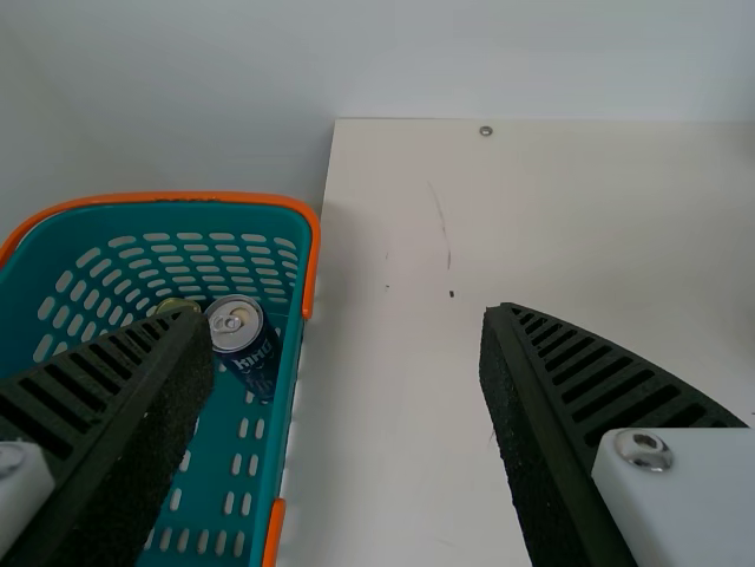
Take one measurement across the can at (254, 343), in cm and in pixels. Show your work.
Physical size ≈ 5.2 cm
Edges: (222, 362), (275, 332)
Size in the image = √((275 − 222)² + (362 − 332)²) = 61 px
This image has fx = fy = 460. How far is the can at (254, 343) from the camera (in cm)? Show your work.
Distance from the camera = focal length × physical size / size in the image = 460 × 5.2 / 61 = 39.2 cm
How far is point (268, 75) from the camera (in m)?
0.481
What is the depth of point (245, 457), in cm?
48.2
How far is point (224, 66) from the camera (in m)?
0.476
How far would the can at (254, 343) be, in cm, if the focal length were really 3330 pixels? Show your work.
Distance from the camera = focal length × physical size / size in the image = 3330 × 5.2 / 61 = 283.9 cm
